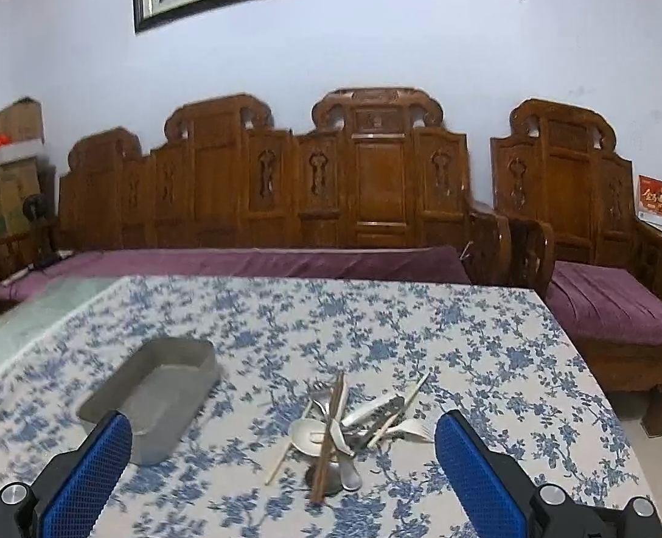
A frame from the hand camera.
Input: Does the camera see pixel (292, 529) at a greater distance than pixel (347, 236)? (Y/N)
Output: N
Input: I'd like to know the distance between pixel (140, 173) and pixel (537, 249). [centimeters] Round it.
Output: 170
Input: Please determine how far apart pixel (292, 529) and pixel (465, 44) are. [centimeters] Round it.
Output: 166
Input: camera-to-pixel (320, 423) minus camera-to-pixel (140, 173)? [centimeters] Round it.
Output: -122
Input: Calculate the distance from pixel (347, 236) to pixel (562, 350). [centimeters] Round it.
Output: 102
